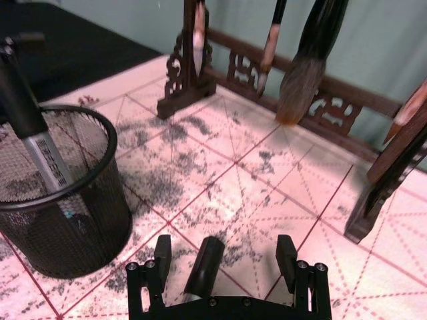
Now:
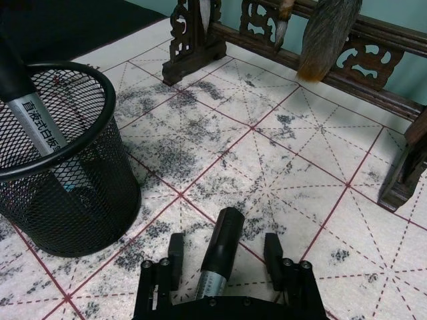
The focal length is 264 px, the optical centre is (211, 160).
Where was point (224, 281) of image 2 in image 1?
hidden
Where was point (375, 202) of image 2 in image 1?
[342, 234]
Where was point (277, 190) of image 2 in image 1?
[256, 221]
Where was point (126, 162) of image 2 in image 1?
[121, 193]
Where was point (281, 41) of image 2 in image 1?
[263, 88]
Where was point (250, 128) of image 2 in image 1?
[234, 162]
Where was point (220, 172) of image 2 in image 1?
[205, 202]
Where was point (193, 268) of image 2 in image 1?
[177, 291]
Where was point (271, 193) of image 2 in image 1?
[250, 224]
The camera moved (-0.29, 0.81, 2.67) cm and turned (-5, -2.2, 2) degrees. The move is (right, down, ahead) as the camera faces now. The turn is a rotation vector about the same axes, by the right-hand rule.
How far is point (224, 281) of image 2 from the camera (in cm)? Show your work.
Match in image 1: hidden, so can't triangulate
Depth by eye: about 16.0 cm
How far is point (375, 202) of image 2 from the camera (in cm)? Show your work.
Match in image 1: (342, 234)
Lens distortion: small
Corrected for the turn = (342, 234) rotated by (5, 2.2, -2) degrees = (354, 206)
Shift in x = 354 - 375 = -21 px
Pixels from centre = 354 - 211 = 143 px
Depth = (focal length * move right - pixels from centre * move ahead) / shift = (264 * (-0.29) - 143 * 2.67) / (-21) = (-76.56 - 381.81) / (-21) = -458.37 / (-21) = 21.8 cm
